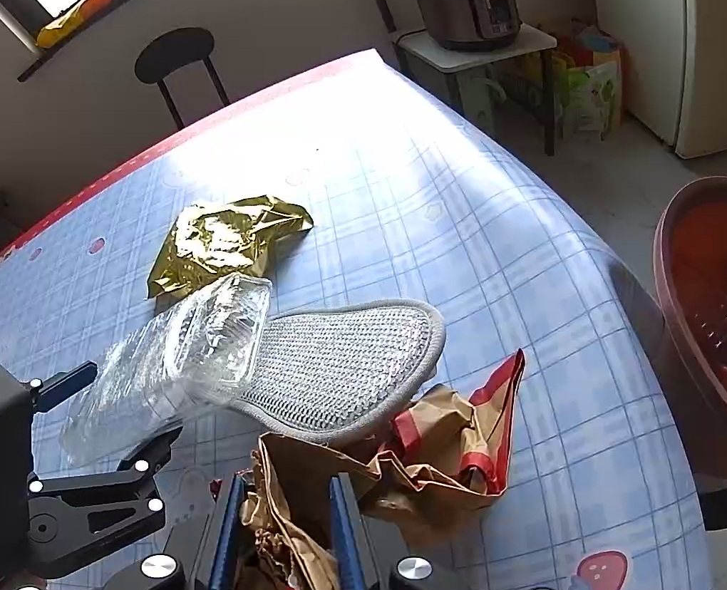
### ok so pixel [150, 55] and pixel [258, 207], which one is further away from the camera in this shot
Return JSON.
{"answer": "pixel [150, 55]"}

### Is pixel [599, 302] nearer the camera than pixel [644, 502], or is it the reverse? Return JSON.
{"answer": "pixel [644, 502]"}

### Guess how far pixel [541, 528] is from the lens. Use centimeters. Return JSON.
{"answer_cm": 17}

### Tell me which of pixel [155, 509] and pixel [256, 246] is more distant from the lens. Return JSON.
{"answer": "pixel [256, 246]"}

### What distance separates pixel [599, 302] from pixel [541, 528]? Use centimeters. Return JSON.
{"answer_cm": 11}

